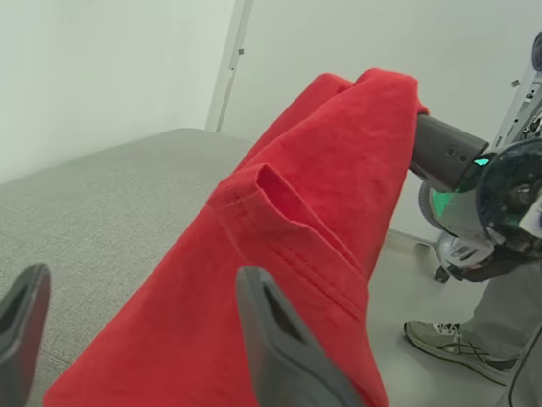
Prompt: Find the distance between the seat seen at (65,225) and the camera. Give it in m.
Response: In this image, the depth of the seat seen at (65,225) is roughly 0.5 m.

Prompt: How much is the distance from the point at (149,86) to the seat seen at (65,225)? Give it in m.
Response: The seat seen at (65,225) lies at a distance from the point at (149,86) of about 0.8 m.

Prompt: Compute the depth difference, the point at (224,74) minus the point at (273,226). Give it in m.
Response: The depth of the point at (224,74) exceeds that of the point at (273,226) by 1.7 m.

Prompt: Could you estimate how far the point at (324,41) is from the camera? Give it in m.
Response: The distance between the lens and the point at (324,41) is 1.9 m.

Prompt: How much deeper does the point at (274,62) sit in the image than the point at (165,39)? Give it in m.
Response: The depth of the point at (274,62) exceeds that of the point at (165,39) by 0.6 m.

Prompt: How far back from the lens is the point at (149,86)? Give it in m.
Response: The distance between the lens and the point at (149,86) is 1.2 m.

